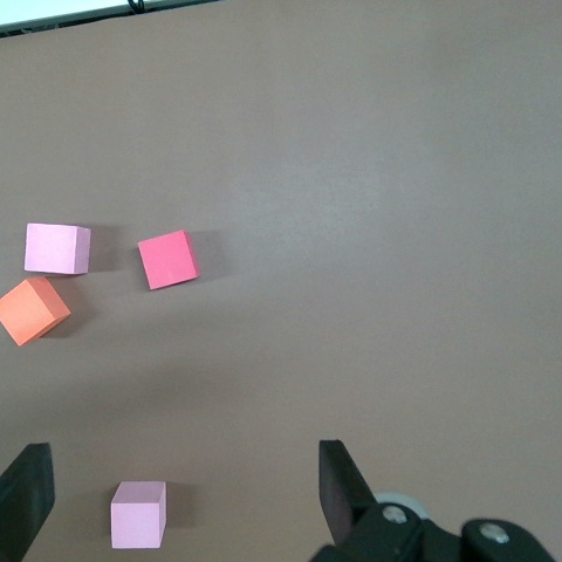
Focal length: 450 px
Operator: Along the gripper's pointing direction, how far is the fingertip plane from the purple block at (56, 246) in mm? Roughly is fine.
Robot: 401 mm
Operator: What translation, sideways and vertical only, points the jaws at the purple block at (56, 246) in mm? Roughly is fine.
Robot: Left 182 mm, up 59 mm
